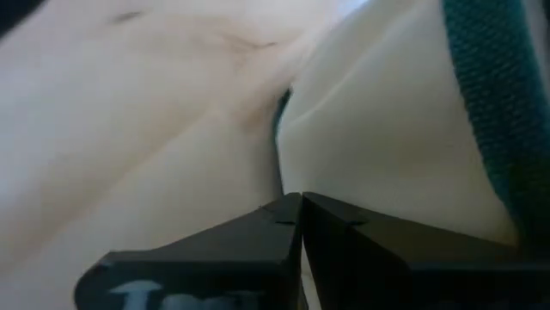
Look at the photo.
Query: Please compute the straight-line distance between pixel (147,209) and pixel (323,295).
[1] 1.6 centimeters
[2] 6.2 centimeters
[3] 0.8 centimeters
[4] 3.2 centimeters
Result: 2
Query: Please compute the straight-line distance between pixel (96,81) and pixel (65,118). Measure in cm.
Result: 1.6 centimeters
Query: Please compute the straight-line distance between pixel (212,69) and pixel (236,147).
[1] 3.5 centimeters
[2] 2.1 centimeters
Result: 1
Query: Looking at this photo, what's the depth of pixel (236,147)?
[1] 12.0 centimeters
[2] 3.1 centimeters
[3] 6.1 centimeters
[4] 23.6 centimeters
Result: 1
